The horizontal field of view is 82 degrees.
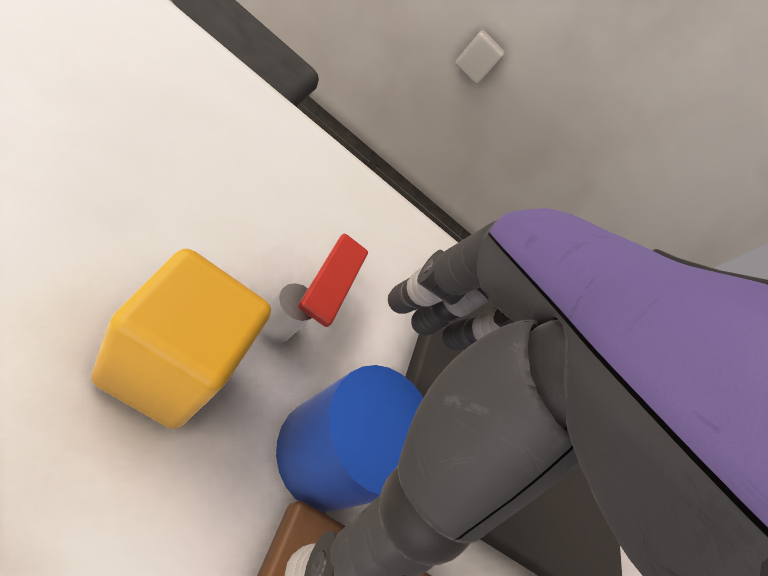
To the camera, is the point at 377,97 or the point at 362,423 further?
the point at 377,97

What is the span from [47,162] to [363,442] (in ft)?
0.62

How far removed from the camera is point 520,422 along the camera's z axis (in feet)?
0.25

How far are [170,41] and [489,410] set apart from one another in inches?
12.28

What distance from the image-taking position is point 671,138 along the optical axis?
139.0 centimetres

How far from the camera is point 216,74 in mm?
293

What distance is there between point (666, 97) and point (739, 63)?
0.579 feet

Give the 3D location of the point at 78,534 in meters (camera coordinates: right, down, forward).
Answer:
(-0.103, 0.083, 0.149)

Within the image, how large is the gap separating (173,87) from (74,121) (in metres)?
0.07

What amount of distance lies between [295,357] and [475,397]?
0.16 metres

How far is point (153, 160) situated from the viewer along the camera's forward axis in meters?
0.23

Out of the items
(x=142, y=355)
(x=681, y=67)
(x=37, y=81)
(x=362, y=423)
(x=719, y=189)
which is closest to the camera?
(x=142, y=355)

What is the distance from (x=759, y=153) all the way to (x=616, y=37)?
575 mm

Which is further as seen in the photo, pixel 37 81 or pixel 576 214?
pixel 576 214

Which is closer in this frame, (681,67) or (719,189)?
(681,67)

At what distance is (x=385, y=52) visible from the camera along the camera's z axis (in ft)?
4.81

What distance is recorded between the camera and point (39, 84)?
21.7 centimetres

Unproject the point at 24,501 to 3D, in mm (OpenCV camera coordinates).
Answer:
(-118, 70, 145)

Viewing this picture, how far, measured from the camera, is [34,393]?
0.16 m

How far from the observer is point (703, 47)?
121.5cm

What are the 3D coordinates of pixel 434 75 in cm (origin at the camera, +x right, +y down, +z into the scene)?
(16.7, -70.5, 147.1)

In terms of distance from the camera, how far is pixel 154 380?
0.15 meters

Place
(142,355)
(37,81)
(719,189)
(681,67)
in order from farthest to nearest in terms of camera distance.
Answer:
(719,189) → (681,67) → (37,81) → (142,355)
